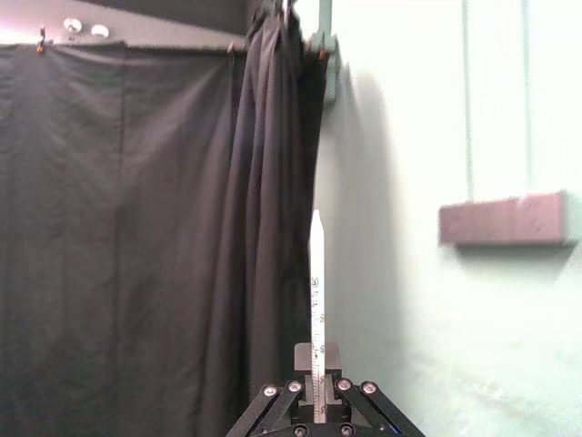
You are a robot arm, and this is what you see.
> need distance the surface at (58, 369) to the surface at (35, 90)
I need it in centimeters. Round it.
Somewhere around 95 centimeters.
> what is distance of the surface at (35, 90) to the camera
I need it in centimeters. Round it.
It's roughly 124 centimeters from the lens.
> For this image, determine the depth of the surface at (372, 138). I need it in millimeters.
1111 millimeters or so.
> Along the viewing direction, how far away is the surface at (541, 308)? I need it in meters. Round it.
Around 0.62 meters.
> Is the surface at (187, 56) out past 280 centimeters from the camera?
Nope
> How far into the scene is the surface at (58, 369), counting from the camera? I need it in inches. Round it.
46 inches from the camera.
